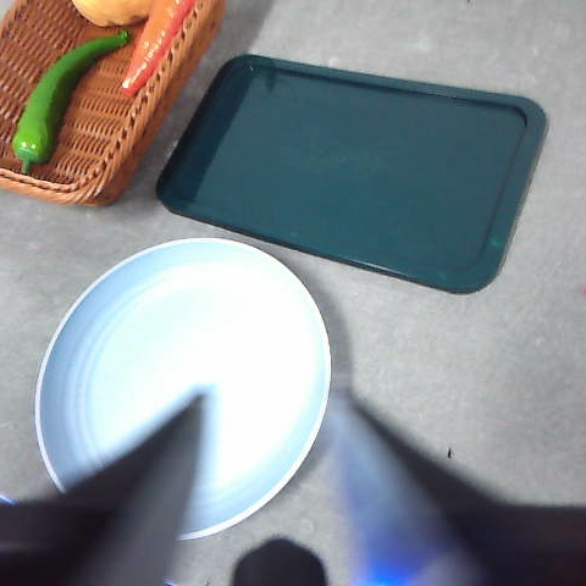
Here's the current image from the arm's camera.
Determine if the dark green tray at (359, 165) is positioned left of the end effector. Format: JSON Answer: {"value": false}
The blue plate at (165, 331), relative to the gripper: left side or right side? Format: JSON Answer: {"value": "left"}
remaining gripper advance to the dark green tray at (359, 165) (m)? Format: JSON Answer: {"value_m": 0.315}
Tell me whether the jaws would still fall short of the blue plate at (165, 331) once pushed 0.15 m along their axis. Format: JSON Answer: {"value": true}
